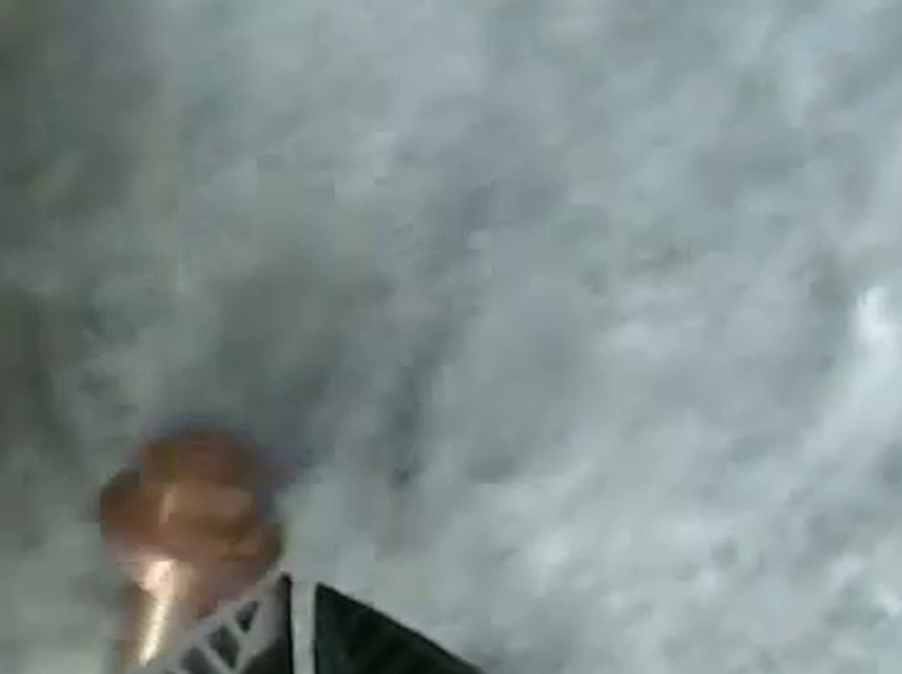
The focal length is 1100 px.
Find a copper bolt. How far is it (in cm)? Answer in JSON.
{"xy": [184, 509], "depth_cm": 11.5}
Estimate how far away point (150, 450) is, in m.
0.118
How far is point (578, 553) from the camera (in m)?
0.120
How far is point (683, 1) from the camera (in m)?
0.098
